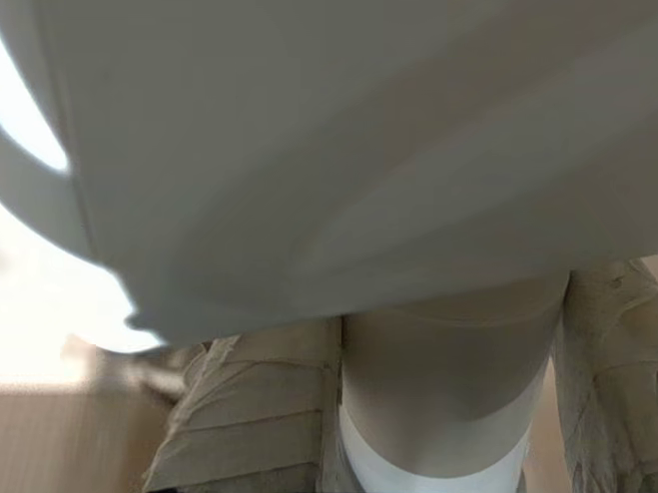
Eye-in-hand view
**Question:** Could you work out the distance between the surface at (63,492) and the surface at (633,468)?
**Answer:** 25.5 cm

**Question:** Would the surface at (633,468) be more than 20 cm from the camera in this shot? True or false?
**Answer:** False

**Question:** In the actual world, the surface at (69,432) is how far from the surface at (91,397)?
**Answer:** 1.6 cm

